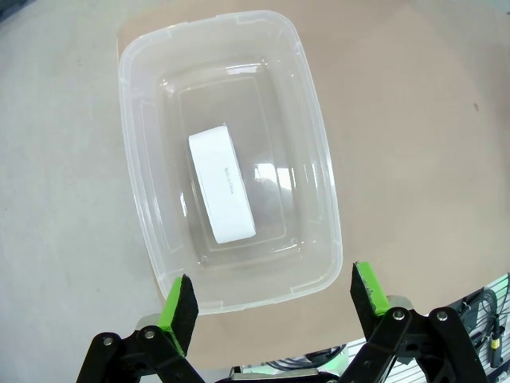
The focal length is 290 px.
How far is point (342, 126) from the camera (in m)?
0.403
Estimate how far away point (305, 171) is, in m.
0.402
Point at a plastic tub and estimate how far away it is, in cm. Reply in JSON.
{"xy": [234, 71], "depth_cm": 39.0}
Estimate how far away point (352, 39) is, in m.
0.393
